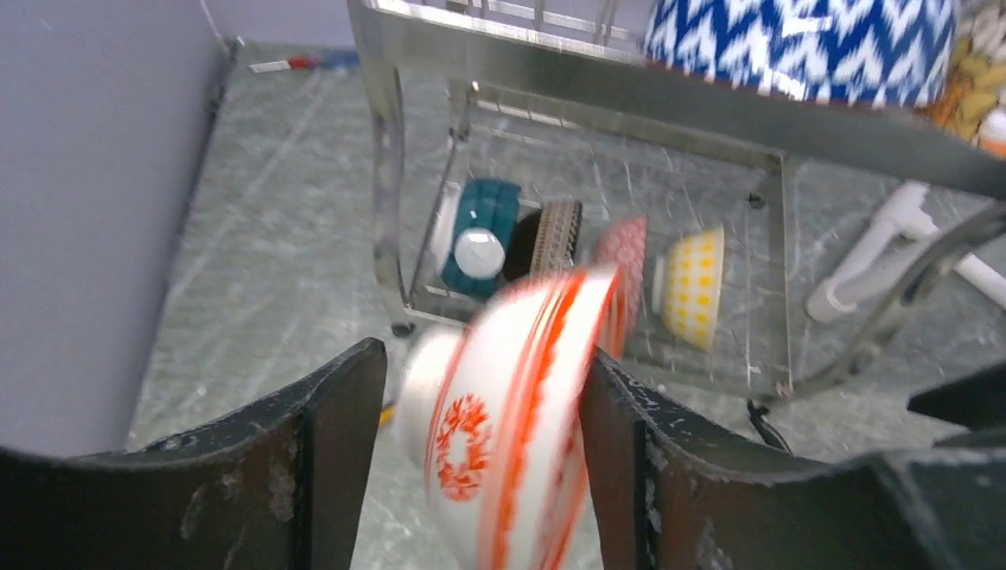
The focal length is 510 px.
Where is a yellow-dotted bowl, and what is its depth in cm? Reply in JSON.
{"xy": [689, 267], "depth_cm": 44.3}
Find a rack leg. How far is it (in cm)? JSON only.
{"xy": [382, 82], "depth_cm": 29.7}
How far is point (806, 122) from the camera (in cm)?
20.2
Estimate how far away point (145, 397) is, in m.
0.487
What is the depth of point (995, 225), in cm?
30.6
